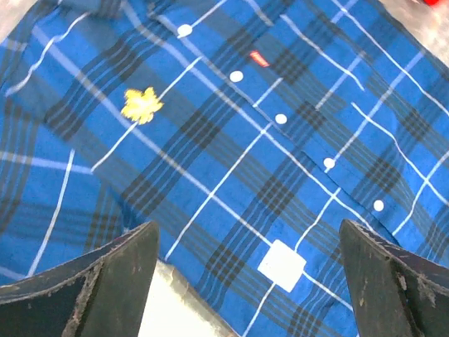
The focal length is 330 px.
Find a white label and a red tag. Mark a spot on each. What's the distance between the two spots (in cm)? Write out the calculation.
White label: at (282, 264), depth: about 39.5 cm
Red tag: at (261, 58), depth: about 42.3 cm
Difference across the image: about 26.3 cm
Depth difference = 42.3 - 39.5 = 2.8 cm
Straight-line distance = sqrt(difference across the image^2 + depth difference^2) = sqrt(26.3^2 + 2.8^2) = 26.4 cm
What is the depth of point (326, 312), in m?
0.399
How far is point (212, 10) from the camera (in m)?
0.415
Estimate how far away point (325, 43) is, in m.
0.448
